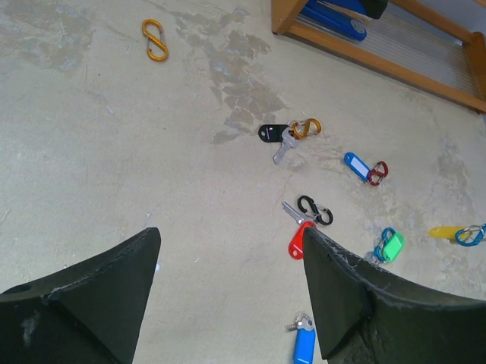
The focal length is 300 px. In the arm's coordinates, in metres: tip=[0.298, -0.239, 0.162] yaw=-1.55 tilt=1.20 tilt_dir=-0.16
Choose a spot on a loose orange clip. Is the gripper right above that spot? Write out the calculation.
Loose orange clip: pixel (155, 39)
Going straight down, the gripper lands at: (170, 258)
Gap right in the image ≈ -0.039 m
Gap up in the image ≈ 0.230 m
Image right, in the arm's axes = (cos(yaw), sin(yaw)) = (cos(-1.55), sin(-1.55)) = (0.021, -1.000)
Image up, in the arm's axes = (-sin(yaw), cos(yaw)) = (1.000, 0.021)
Move = gap right × image right + gap up × image up = -0.039 × (0.021, -1.000) + 0.230 × (1.000, 0.021) = (0.229, 0.044) m
Goal = tip + move = (0.298, -0.239) + (0.229, 0.044) = (0.527, -0.195) m
Length of the move = √(0.229² + 0.044²) = 0.233 m
Lined up (within 0.02 m)? 0.233 ≥ 0.02, so no
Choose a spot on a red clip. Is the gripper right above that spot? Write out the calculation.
Red clip: pixel (377, 173)
Going straight down, the gripper lands at: (170, 258)
Gap right in the image ≈ 0.274 m
Gap up in the image ≈ 0.124 m
Image right, in the arm's axes = (cos(yaw), sin(yaw)) = (cos(-1.55), sin(-1.55)) = (0.021, -1.000)
Image up, in the arm's axes = (-sin(yaw), cos(yaw)) = (1.000, 0.021)
Move = gap right × image right + gap up × image up = 0.274 × (0.021, -1.000) + 0.124 × (1.000, 0.021) = (0.130, -0.271) m
Goal = tip + move = (0.298, -0.239) + (0.130, -0.271) = (0.428, -0.510) m
Length of the move = √(0.130² + (-0.271)²) = 0.301 m
Lined up (within 0.02 m)? 0.301 ≥ 0.02, so no
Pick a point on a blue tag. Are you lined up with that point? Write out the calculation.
Blue tag: pixel (355, 163)
Going straight down, the gripper lands at: (170, 258)
Gap right in the image ≈ 0.236 m
Gap up in the image ≈ 0.133 m
Image right, in the arm's axes = (cos(yaw), sin(yaw)) = (cos(-1.55), sin(-1.55)) = (0.021, -1.000)
Image up, in the arm's axes = (-sin(yaw), cos(yaw)) = (1.000, 0.021)
Move = gap right × image right + gap up × image up = 0.236 × (0.021, -1.000) + 0.133 × (1.000, 0.021) = (0.138, -0.233) m
Goal = tip + move = (0.298, -0.239) + (0.138, -0.233) = (0.436, -0.472) m
Length of the move = √(0.138² + (-0.233)²) = 0.271 m
Lined up (within 0.02 m)? 0.271 ≥ 0.02, so no
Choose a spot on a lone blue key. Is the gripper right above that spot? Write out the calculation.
Lone blue key: pixel (303, 343)
Going straight down, the gripper lands at: (170, 258)
Gap right in the image ≈ 0.139 m
Gap up in the image ≈ -0.080 m
Image right, in the arm's axes = (cos(yaw), sin(yaw)) = (cos(-1.55), sin(-1.55)) = (0.021, -1.000)
Image up, in the arm's axes = (-sin(yaw), cos(yaw)) = (1.000, 0.021)
Move = gap right × image right + gap up × image up = 0.139 × (0.021, -1.000) + (-0.080) × (1.000, 0.021) = (-0.077, -0.141) m
Goal = tip + move = (0.298, -0.239) + (-0.077, -0.141) = (0.221, -0.380) m
Length of the move = √((-0.077)² + (-0.141)²) = 0.161 m
Lined up (within 0.02 m)? 0.161 ≥ 0.02, so no
